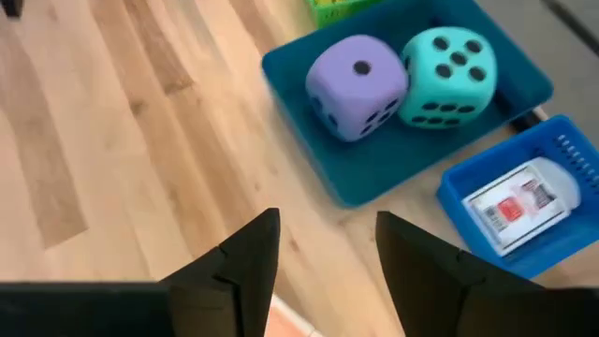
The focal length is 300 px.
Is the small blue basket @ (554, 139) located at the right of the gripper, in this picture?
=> Yes.
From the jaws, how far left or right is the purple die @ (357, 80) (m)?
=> Right 0.043 meters.
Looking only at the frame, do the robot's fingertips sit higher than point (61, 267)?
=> Yes.
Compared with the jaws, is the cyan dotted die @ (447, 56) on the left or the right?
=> Right.
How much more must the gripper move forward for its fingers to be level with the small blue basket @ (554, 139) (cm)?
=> 21.5 centimeters.
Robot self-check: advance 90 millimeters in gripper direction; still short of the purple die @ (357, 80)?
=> Yes.
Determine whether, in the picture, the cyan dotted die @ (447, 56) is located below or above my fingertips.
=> Above.
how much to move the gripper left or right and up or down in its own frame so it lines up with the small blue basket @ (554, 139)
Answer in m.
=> Right 0.259 meters, down 0.026 meters.
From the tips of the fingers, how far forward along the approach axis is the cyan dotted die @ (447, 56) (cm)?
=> 22.2 centimeters.
